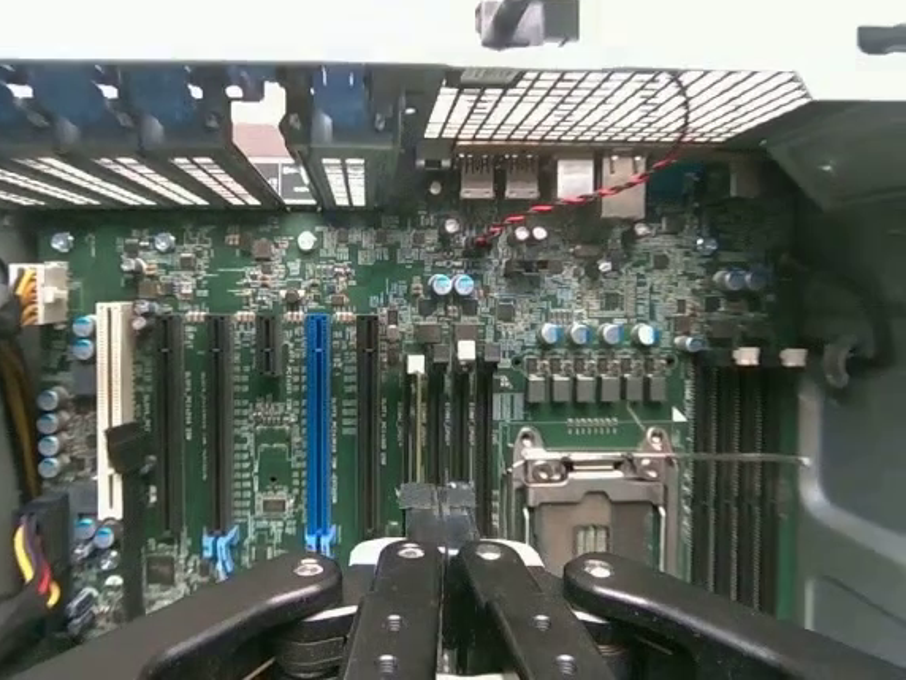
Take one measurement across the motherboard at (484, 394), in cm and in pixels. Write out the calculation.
Actual span ≈ 31.6 cm
Edges: (41, 411), (788, 384)
Span in the image = √((788 − 41)² + (411 − 384)²) = 747 px
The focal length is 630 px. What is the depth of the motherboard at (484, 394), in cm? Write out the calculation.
Distance from the camera = focal length × actual span ÷ span in the image = 630 × 31.6 ÷ 747 = 26.7 cm
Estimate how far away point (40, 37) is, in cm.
10.7
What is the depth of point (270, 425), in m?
0.26
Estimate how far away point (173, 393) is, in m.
0.25
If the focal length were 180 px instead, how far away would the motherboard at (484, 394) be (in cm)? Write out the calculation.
Distance from the camera = focal length × actual span ÷ span in the image = 180 × 31.6 ÷ 747 = 7.6 cm
